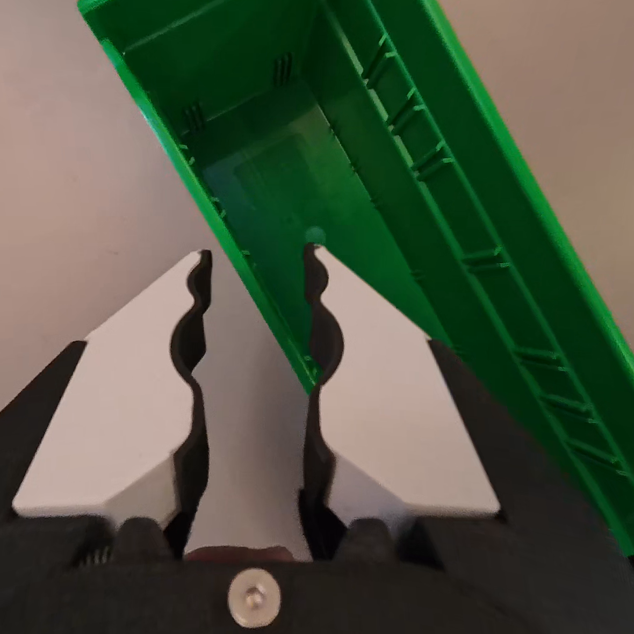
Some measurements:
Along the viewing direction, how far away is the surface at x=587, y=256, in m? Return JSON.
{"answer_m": 0.271}
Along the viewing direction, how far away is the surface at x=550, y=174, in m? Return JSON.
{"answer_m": 0.266}
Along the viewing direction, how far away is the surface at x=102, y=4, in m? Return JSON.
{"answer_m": 0.123}
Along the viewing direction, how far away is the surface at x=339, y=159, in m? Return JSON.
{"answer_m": 0.240}
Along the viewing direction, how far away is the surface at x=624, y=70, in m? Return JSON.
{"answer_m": 0.272}
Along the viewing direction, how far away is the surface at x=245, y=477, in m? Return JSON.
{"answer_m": 0.239}
